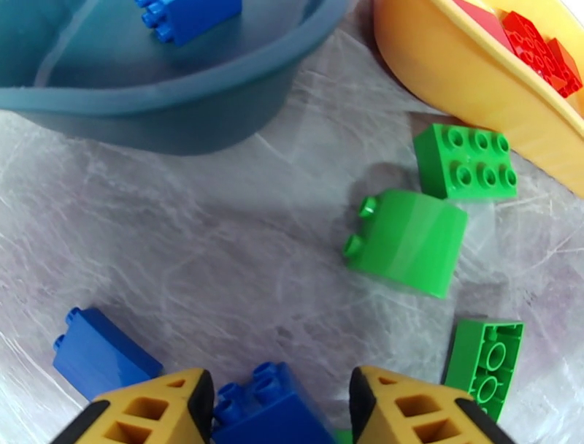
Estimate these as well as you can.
<question>The grey marbled desk at column 219, row 248 and the spot at pixel column 355, row 20: distance in cm?</question>
<answer>13.8</answer>
<question>The spot at pixel column 50, row 235 and the small blue studded plastic brick at column 266, row 402: distance in cm?</question>
<answer>11.4</answer>
<question>The spot at pixel column 233, row 248 and the spot at pixel column 335, row 372: distance in cm?</question>
<answer>6.5</answer>
<question>The spot at pixel column 336, row 130 and the spot at pixel column 206, row 50: distance in cm?</question>
<answer>7.1</answer>
<question>In this picture, how far from the camera is the grey marbled desk at column 219, row 248 in cm?</question>
<answer>11.4</answer>
<question>Does the camera see the small blue studded plastic brick at column 266, row 402 from a shorter distance than the spot at pixel column 233, row 248? (yes/no)</question>
<answer>Yes</answer>
<question>How far is the spot at pixel column 335, row 372 from me, looking through this camera in cm?</question>
<answer>11.3</answer>
